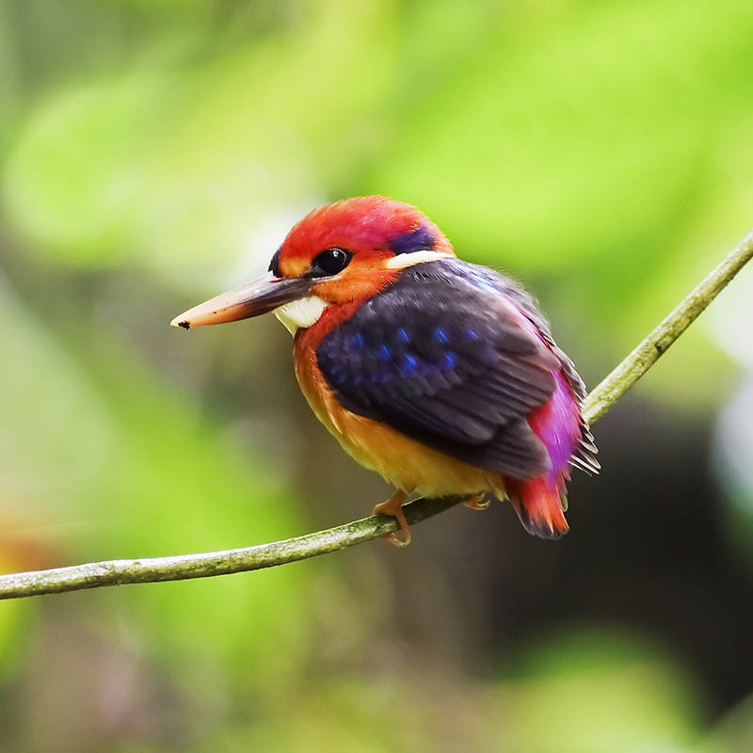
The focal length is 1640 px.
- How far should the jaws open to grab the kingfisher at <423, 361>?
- approximately 58mm
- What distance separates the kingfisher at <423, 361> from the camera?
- approximately 401mm
